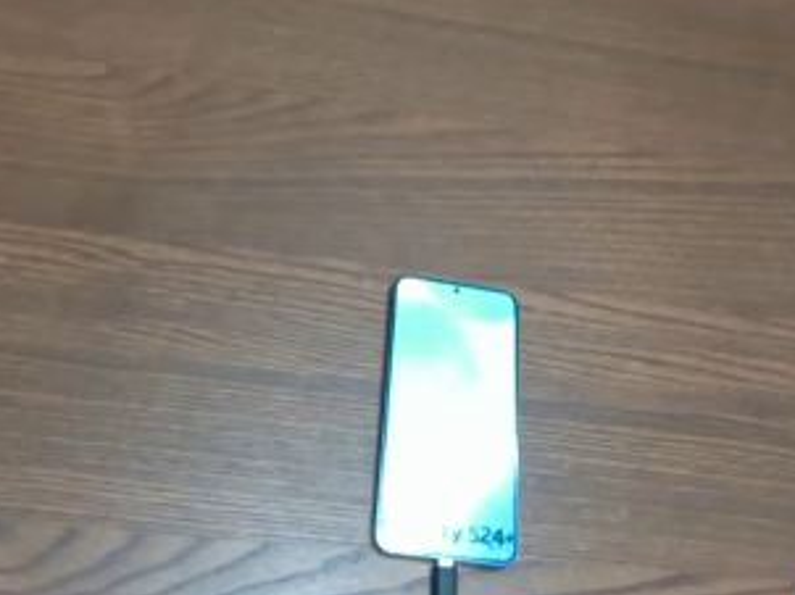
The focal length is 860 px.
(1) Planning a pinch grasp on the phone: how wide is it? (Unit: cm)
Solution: Approximately 7.4 cm.
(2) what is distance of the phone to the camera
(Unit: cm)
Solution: Approximately 45.8 cm.
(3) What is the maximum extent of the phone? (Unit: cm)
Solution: Approximately 15.6 cm.
